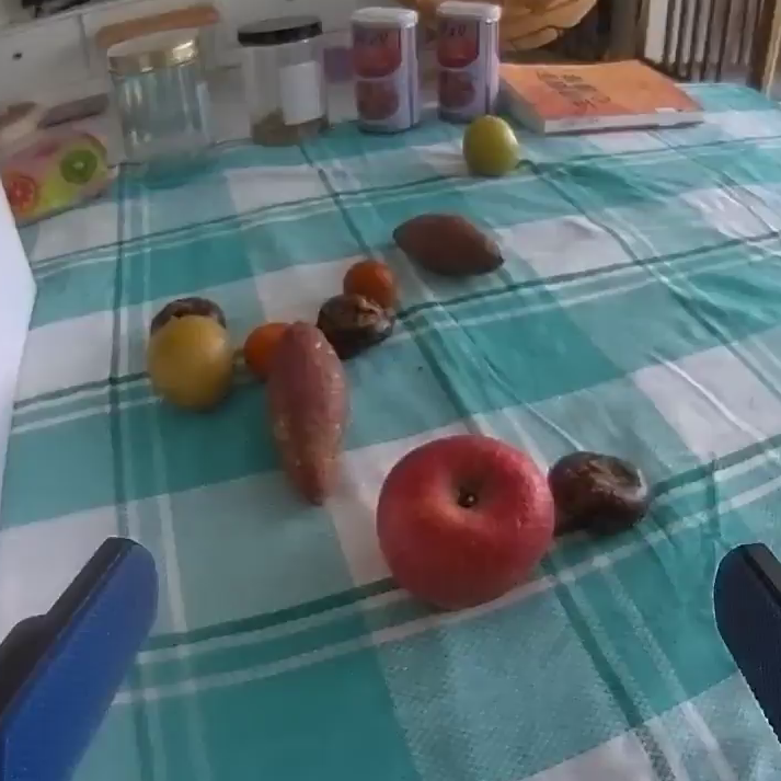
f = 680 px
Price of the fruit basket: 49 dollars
More than 3 in wide: is that true of the long sweet potato at (307, 422)? Answer yes or no.
=> no
I want the one farther from the camera, the green-yellow fruit at (492, 145) or the long sweet potato at (307, 422).
=> green-yellow fruit
Which is the more faraway one, the red apple at (464, 520) or the checked tablecloth at (659, 340)?
=> checked tablecloth
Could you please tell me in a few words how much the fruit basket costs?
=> 49 dollars
Can the hand, opened 2 in, get around the red apple at (464, 520)? Answer yes or no.
=> no
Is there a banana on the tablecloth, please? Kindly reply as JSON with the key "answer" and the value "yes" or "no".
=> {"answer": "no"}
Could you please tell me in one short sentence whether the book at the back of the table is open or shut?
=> The book is shut.
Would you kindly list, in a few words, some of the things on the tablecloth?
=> Apple, sweet potatoes, small round fruits, jars, cans, book
